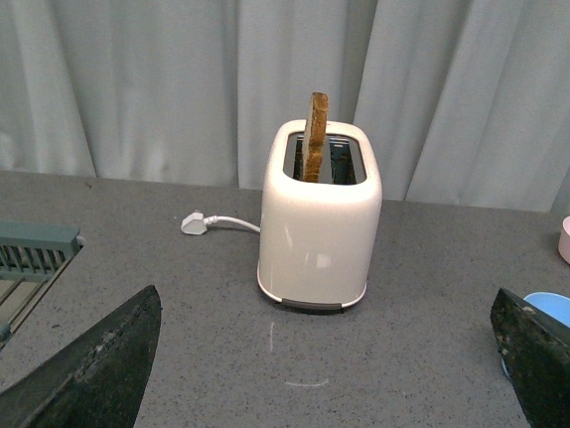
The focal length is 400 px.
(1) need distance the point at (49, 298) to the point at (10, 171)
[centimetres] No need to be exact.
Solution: 40
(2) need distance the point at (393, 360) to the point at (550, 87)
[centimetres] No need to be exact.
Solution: 48
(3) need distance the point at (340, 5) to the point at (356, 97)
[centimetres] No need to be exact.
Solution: 14
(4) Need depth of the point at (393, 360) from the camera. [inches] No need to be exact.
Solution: 16
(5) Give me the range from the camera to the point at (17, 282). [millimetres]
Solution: 568
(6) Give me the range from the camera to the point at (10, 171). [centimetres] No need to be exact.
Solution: 74
